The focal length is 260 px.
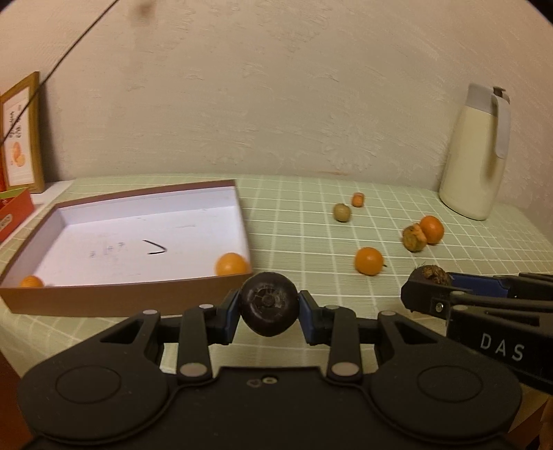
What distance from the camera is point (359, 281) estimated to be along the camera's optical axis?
271mm

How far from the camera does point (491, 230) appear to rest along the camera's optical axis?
0.368 metres

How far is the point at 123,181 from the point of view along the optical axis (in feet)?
1.544

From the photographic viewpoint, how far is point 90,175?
55.1cm

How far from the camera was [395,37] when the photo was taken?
13.73 inches

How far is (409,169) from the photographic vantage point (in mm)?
501

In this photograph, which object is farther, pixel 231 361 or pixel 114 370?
pixel 231 361

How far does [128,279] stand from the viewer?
0.852ft

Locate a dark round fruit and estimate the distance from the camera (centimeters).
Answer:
[270,303], 13.6 centimeters

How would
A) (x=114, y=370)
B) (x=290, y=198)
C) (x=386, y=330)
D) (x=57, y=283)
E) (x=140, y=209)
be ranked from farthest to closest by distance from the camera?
(x=290, y=198) → (x=140, y=209) → (x=57, y=283) → (x=386, y=330) → (x=114, y=370)

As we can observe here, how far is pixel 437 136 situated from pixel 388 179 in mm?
158

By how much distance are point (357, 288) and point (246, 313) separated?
168mm

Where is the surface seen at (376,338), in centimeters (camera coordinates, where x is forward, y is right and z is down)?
(8.9, 4.1, 4.1)

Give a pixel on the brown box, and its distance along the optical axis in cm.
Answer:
[131, 298], 20.3 cm

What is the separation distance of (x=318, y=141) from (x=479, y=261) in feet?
1.228

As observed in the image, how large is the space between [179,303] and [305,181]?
0.351 metres

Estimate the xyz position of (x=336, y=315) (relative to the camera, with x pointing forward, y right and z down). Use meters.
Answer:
(0.096, 0.026, 0.032)

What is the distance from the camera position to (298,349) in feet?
0.662

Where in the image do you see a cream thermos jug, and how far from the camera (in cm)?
[479,156], 33.9 cm

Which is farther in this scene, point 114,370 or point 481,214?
point 481,214
